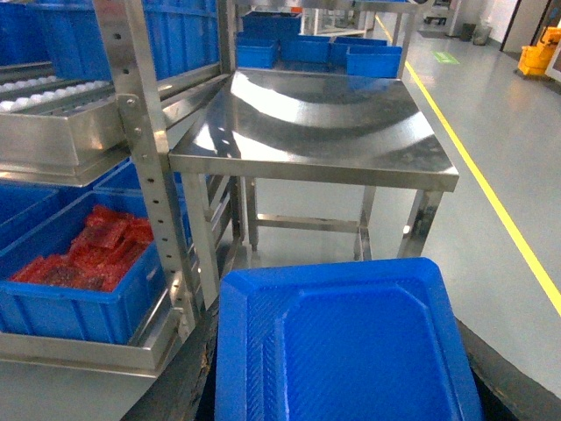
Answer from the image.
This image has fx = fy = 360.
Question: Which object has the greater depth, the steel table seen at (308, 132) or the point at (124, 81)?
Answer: The steel table seen at (308, 132).

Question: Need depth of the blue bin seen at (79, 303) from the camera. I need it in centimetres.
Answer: 75.4 cm.

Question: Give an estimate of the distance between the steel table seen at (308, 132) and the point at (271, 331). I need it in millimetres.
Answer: 744 mm.

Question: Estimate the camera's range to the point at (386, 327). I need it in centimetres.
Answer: 6.7 cm.

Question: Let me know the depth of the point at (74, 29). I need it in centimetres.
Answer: 86.1 cm.

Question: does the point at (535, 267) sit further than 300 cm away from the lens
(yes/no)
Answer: No.

